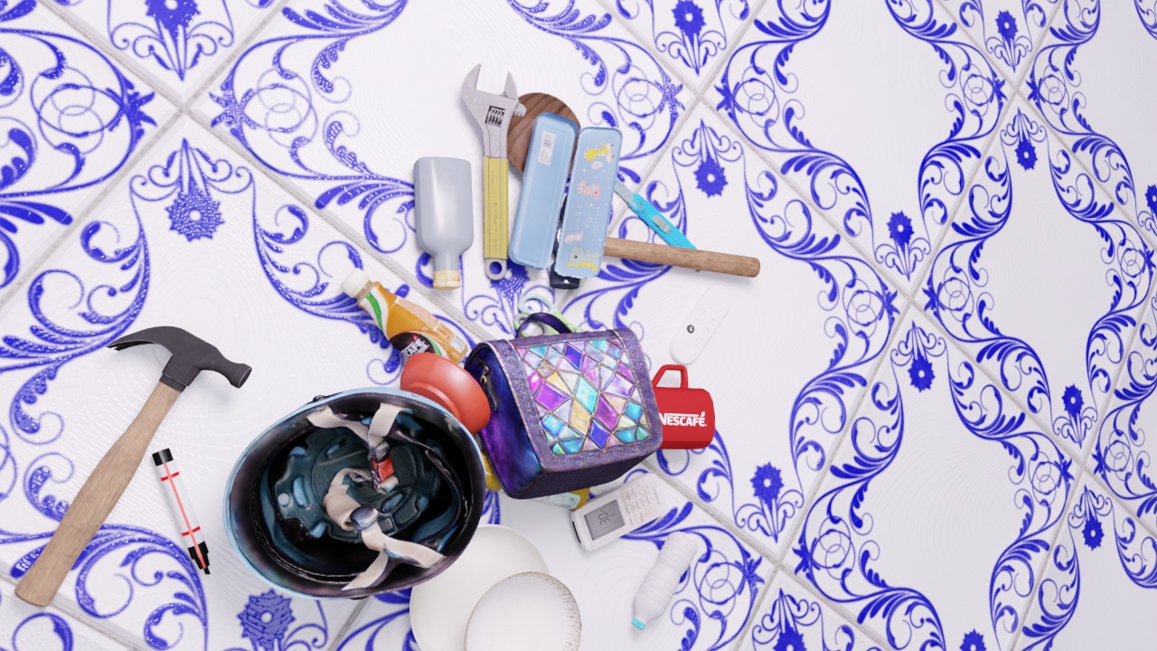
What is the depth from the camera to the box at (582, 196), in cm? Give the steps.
Edges: (590, 127), (560, 276)
Real span parallel to the image plane: about 19.7 cm
Apparent span = sqrt((590 - 560)^2 + (276 - 127)^2) = 152 px
Focal length: about 830 px
Distance = focal length * real span / apparent span = 830 * 19.7 / 152 = 107.6 cm
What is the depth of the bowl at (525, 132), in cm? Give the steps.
Edges: (508, 159), (568, 106)
Real span parallel to the image plane: about 10.8 cm
Apparent span = sqrt((568 - 508)^2 + (159 - 106)^2) = 80 px
Distance = focal length * real span / apparent span = 830 * 10.8 / 80 = 112.0 cm
